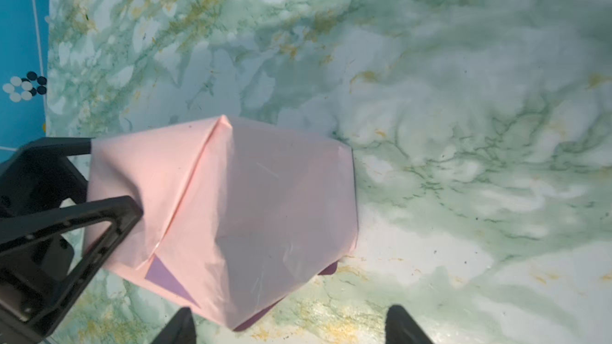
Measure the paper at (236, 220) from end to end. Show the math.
Physical size ≈ 15.3 cm
Edge pixels: (122, 242), (354, 199)
Size in the image = √((354 − 122)² + (242 − 199)²) = 236 px
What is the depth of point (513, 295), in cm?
18.1
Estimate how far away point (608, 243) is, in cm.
15.9
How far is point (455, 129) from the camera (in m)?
0.200
